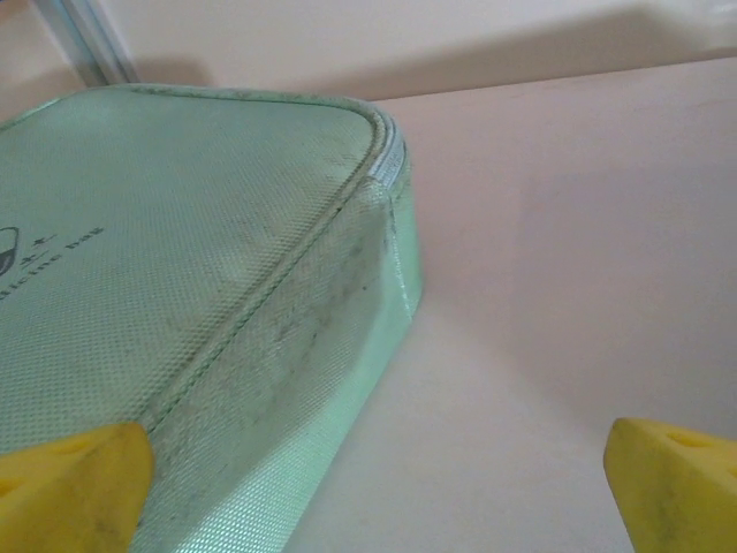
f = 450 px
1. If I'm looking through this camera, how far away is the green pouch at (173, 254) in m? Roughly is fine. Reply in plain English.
It's 0.14 m away.
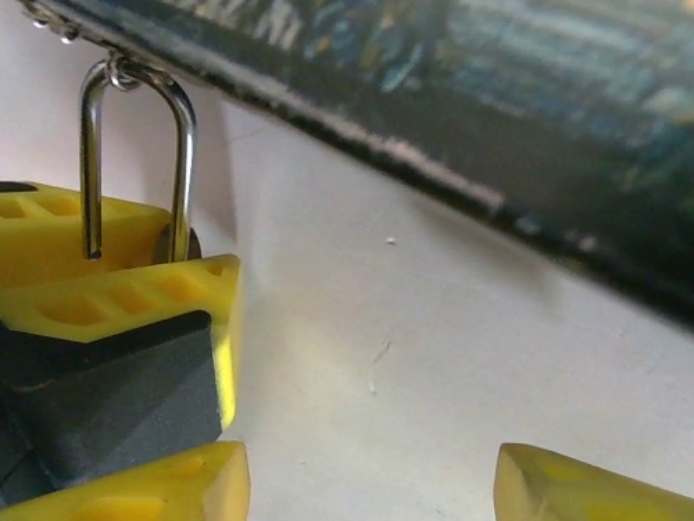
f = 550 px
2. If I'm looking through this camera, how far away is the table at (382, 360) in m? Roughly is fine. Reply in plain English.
It's 0.13 m away.
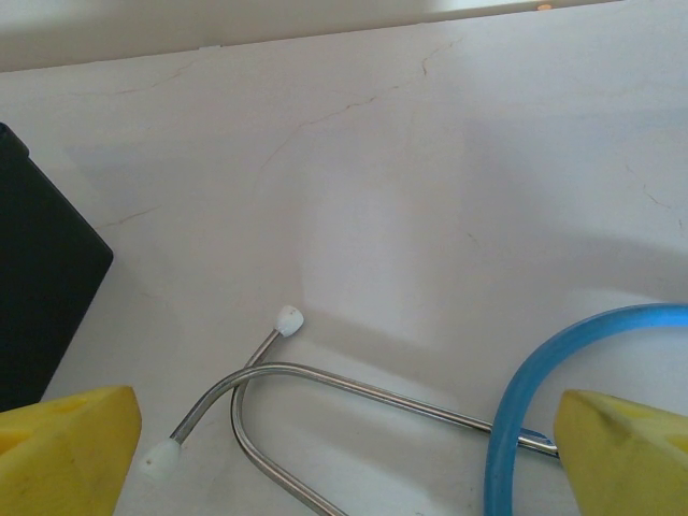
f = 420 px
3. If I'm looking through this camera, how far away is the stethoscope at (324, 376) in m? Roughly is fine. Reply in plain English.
It's 0.17 m away.
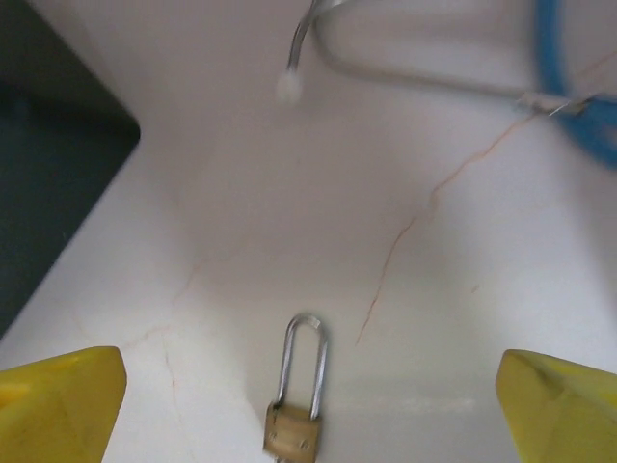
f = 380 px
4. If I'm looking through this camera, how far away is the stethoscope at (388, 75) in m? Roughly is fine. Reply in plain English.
It's 0.18 m away.
